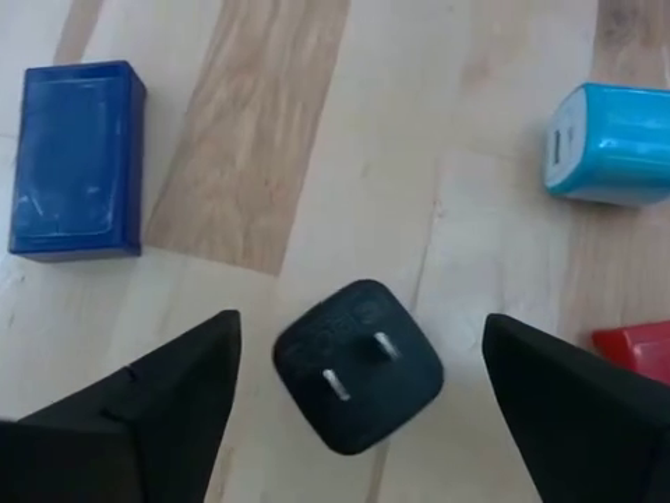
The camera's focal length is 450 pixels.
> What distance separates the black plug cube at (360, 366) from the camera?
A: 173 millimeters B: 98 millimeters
B: 98 millimeters
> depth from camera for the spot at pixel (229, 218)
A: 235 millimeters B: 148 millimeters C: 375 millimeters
B: 148 millimeters
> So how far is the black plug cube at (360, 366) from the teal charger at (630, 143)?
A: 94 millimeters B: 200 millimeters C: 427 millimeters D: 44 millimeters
A: 94 millimeters
